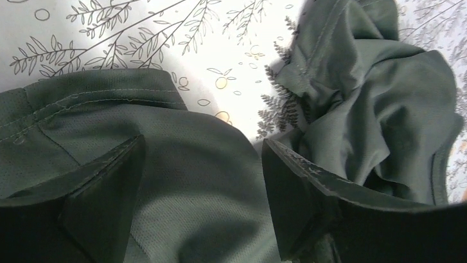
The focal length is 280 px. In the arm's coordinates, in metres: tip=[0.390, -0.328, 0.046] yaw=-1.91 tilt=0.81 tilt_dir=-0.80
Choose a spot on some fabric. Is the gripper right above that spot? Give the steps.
Fabric: pixel (372, 84)
Spot straight below the gripper: (197, 142)
Error right in the image ≈ 0.143 m
Error up in the image ≈ 0.029 m
Image right, in the arm's axes = (cos(yaw), sin(yaw)) = (cos(-1.91), sin(-1.91)) = (-0.333, -0.943)
Image up, in the arm's axes = (-sin(yaw), cos(yaw)) = (0.943, -0.333)
Move = error right × image right + error up × image up = 0.143 × (-0.333, -0.943) + 0.029 × (0.943, -0.333) = (-0.020, -0.145) m
Target = tip + move = (0.390, -0.328) + (-0.020, -0.145) = (0.370, -0.473) m
Length of the move = √((-0.020)² + (-0.145)²) = 0.146 m
Lined up (within 0.02 m)? 0.146 ≥ 0.02, so no
